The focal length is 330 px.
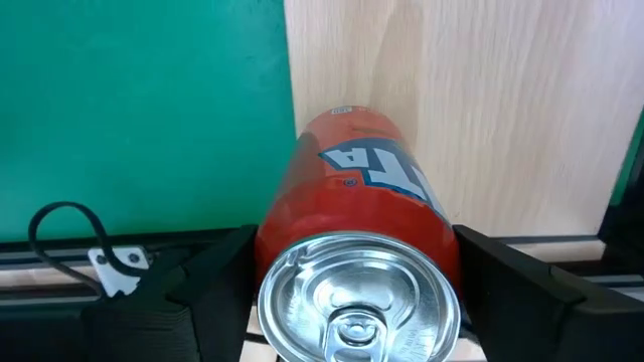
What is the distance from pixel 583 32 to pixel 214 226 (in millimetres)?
258

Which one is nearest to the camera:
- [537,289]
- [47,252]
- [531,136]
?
[537,289]

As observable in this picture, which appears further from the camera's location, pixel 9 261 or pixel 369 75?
pixel 9 261

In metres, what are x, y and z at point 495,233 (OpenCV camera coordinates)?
(0.110, 0.032, 0.208)

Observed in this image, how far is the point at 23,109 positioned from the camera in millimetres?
224

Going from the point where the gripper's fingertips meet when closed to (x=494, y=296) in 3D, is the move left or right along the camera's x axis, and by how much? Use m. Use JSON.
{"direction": "right", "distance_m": 0.032}

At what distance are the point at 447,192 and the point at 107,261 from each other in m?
0.25

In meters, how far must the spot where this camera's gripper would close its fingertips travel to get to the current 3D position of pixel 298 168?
0.03

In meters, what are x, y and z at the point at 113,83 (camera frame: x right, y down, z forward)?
(-0.141, -0.067, 0.215)

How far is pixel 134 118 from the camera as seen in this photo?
22.4 centimetres

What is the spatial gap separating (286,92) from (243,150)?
0.05 m

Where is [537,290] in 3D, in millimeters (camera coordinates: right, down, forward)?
(44, 22, 66)

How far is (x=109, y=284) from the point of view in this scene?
9.83 inches

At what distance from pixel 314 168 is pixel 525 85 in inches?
5.28

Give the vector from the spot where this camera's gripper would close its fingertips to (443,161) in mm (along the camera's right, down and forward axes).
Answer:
(58, -32, 77)

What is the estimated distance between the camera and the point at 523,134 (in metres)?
0.18

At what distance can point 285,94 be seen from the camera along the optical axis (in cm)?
21.4

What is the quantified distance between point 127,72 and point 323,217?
0.20 metres

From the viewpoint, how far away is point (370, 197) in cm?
8.4

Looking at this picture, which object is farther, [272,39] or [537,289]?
[272,39]

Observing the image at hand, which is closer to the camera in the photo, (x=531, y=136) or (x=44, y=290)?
(x=531, y=136)

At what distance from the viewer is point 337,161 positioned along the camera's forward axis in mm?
102

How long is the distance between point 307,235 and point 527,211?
0.18 m

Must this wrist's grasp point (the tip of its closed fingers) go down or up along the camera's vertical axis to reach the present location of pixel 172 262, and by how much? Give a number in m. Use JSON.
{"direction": "down", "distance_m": 0.038}

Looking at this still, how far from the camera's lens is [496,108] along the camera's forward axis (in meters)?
0.17

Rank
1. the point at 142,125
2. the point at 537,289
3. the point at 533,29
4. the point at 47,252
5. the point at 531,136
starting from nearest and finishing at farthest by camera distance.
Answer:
the point at 537,289, the point at 533,29, the point at 531,136, the point at 142,125, the point at 47,252

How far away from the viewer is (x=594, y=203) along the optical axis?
7.82 inches
